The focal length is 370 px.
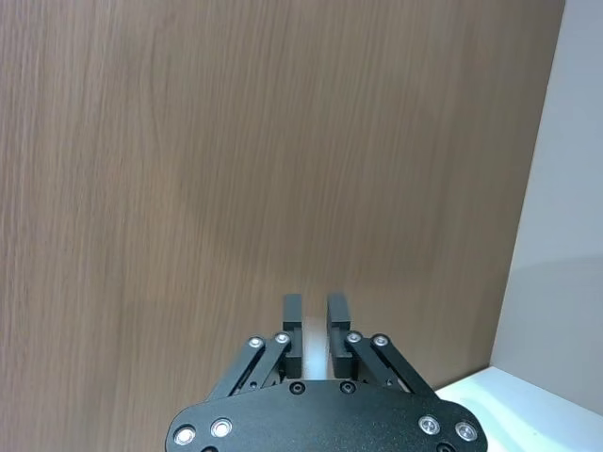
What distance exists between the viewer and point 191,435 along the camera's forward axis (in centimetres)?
11.0

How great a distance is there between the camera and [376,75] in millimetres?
362

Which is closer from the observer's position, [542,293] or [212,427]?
[212,427]

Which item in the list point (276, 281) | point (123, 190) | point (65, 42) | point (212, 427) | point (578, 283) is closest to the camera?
point (212, 427)

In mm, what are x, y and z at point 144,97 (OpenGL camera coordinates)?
(-102, 85, -241)

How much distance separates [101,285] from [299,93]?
212 mm

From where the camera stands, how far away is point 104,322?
25.2cm

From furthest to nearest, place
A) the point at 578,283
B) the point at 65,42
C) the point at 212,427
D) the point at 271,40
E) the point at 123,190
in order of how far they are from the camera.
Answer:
1. the point at 578,283
2. the point at 271,40
3. the point at 123,190
4. the point at 65,42
5. the point at 212,427

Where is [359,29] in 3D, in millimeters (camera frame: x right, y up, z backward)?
(54, 182, -339)

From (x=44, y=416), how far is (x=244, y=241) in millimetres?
178

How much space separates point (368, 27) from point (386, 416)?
1.121 ft

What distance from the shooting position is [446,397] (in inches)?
22.91

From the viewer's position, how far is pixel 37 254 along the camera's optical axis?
0.220 metres

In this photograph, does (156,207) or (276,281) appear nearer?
(156,207)

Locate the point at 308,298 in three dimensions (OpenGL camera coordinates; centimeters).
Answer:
(0.8, -7.0, -36.5)

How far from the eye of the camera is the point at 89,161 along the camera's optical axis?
228 millimetres

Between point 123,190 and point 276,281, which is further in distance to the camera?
point 276,281

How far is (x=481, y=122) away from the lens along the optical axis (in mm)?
495

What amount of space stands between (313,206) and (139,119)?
0.542ft

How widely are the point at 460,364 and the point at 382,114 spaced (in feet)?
1.503

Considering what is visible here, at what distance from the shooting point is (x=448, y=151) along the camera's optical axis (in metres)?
0.461

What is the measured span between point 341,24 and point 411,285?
311 millimetres

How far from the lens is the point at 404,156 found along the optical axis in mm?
412
